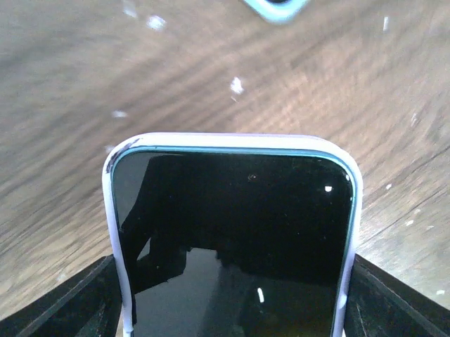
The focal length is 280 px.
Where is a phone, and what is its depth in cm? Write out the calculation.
Pixel: (233, 227)
Edge pixels: (110, 234), (357, 234)
Span in the image = 357 - 110 = 247 px
Actual span ≈ 7.4 cm
Depth = focal length · actual span / span in the image = 280 · 7.4 / 247 = 8.4 cm
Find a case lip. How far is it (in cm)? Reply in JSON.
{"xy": [186, 140], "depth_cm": 7.7}
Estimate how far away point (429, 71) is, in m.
0.18
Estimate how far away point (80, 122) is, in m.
0.17
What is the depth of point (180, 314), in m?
0.09
